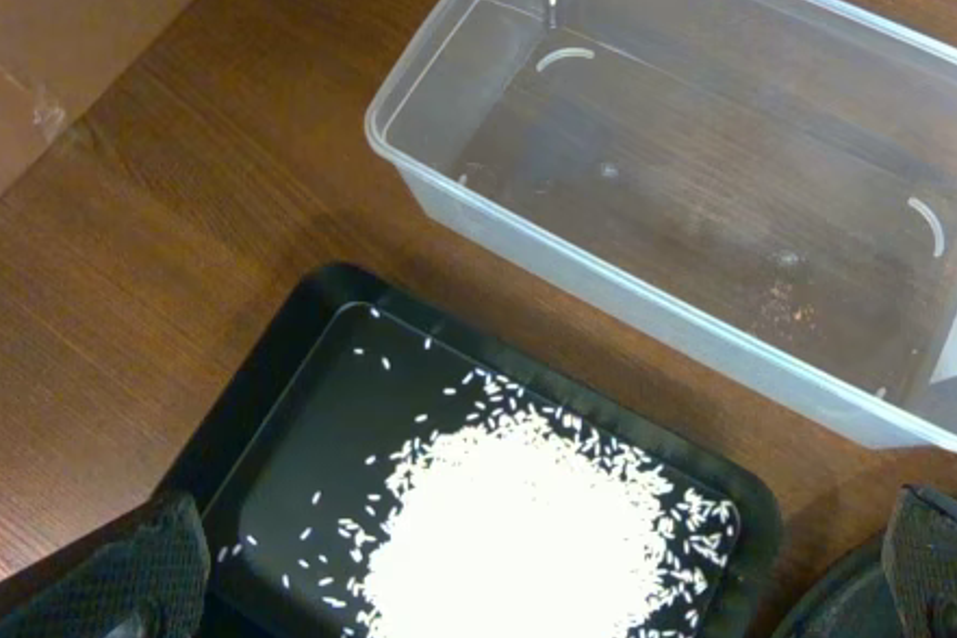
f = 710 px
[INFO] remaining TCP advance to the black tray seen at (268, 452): 228 mm
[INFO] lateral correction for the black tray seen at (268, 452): left
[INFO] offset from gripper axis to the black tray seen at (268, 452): left by 153 mm; down by 179 mm
